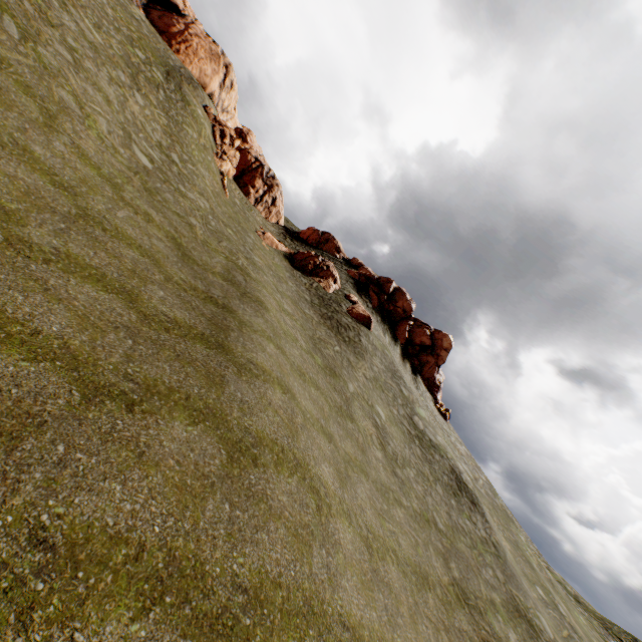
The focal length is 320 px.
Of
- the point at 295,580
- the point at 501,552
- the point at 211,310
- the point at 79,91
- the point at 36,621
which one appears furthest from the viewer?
the point at 501,552

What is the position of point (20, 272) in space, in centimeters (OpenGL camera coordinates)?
(-626, 101, -669)

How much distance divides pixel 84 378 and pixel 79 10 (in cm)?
2501

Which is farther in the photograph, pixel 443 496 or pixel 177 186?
pixel 443 496

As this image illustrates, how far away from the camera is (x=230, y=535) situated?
5832 millimetres

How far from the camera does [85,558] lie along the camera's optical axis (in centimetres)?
410

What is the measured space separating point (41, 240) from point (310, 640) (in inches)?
408

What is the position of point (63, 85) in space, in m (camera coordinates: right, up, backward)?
(-10.86, 9.93, -13.55)

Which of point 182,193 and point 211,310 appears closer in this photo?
point 211,310

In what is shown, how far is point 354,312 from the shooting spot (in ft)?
98.6

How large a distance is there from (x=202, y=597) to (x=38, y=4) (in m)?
24.2

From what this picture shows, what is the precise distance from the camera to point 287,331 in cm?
1738

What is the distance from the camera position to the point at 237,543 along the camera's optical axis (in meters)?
5.83

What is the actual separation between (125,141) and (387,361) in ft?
80.4

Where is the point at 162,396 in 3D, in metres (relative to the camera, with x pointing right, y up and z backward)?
(-3.39, -1.61, -6.84)

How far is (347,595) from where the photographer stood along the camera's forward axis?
748 centimetres

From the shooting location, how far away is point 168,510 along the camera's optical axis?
5.30 m

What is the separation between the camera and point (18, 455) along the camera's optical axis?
4.37 metres

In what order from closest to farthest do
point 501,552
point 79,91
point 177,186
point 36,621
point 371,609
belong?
point 36,621 < point 371,609 < point 79,91 < point 177,186 < point 501,552

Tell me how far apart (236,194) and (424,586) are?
35675 mm

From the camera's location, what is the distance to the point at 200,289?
41.3ft

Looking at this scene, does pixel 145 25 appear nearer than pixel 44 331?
No

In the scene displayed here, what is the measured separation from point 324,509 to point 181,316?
6.97 meters
